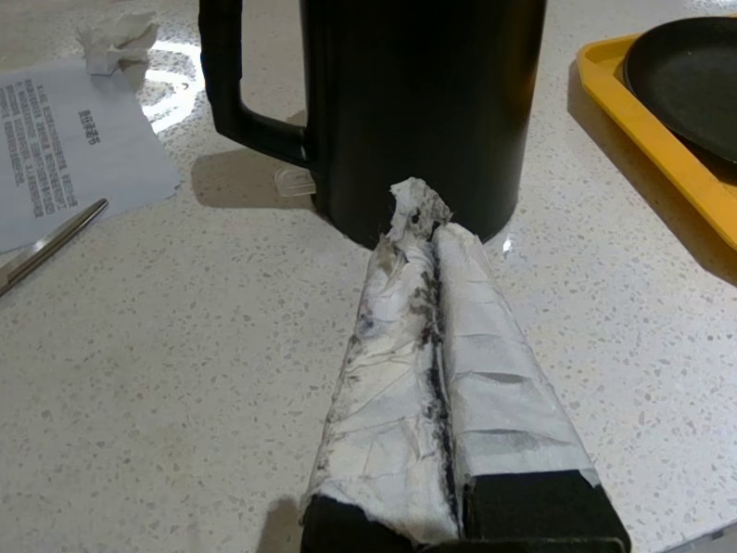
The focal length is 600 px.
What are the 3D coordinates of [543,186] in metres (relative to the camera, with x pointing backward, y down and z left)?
(-0.416, -0.062, -0.121)

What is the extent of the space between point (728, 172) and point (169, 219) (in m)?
0.39

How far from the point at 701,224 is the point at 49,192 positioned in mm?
439

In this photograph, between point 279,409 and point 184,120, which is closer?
point 279,409

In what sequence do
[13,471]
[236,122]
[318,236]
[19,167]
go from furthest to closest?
1. [19,167]
2. [318,236]
3. [236,122]
4. [13,471]

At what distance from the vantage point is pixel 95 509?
11.09 inches

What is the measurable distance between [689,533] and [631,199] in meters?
0.22

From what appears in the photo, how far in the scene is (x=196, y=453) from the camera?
0.30 meters

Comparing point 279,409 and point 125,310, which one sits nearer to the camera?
point 279,409

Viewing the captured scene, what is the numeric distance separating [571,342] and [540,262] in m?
0.06

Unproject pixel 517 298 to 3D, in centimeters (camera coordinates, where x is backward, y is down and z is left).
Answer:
(-35.6, 1.3, -8.8)

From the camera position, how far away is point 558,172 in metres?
0.42

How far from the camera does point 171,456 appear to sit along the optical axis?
0.975 feet

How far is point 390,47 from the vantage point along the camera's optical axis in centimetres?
27.7

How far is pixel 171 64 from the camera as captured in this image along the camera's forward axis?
1.697 ft

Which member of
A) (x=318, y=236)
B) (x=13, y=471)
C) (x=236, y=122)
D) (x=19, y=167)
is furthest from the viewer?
(x=19, y=167)

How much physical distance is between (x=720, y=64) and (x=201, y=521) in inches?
19.98

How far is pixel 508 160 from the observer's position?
346 mm

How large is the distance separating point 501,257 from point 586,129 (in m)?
0.15

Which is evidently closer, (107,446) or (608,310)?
(107,446)

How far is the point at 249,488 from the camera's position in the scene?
11.29 inches

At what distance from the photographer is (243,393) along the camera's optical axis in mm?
318

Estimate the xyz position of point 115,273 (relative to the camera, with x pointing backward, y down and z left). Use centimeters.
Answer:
(-37.2, -0.2, 15.6)
